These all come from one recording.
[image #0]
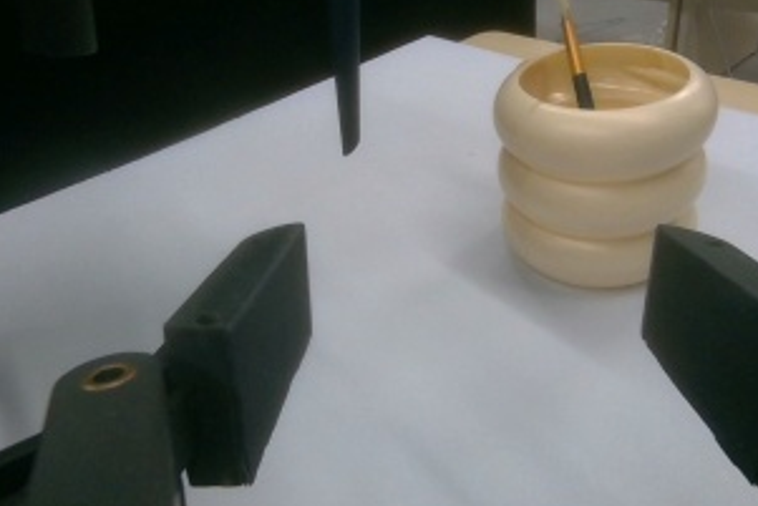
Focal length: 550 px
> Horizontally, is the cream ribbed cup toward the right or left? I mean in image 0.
Right.
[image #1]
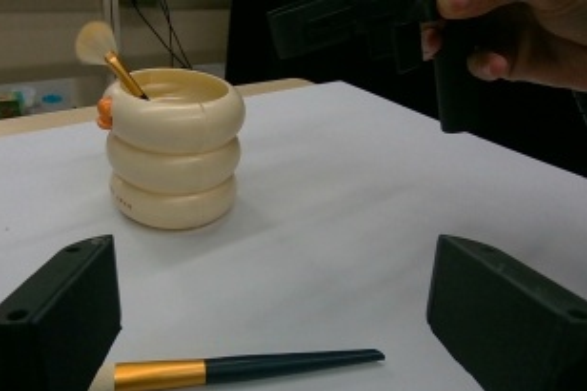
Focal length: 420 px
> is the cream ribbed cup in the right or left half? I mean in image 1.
Left.
